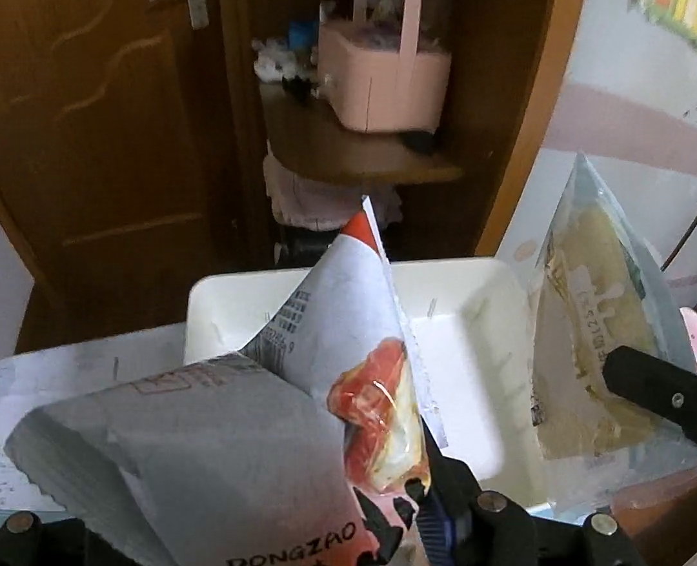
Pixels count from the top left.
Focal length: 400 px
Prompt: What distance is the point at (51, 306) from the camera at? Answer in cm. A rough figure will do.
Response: 114 centimeters

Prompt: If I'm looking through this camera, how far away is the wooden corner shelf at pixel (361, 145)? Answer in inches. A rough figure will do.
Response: 23 inches

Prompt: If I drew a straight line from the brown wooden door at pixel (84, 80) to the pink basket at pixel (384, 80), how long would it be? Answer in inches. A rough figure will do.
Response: 31 inches

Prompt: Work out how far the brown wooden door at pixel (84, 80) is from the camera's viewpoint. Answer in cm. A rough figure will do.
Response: 75 centimeters

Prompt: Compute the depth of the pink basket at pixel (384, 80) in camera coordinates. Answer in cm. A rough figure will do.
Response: 54 centimeters

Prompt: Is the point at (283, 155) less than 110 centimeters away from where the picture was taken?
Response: yes

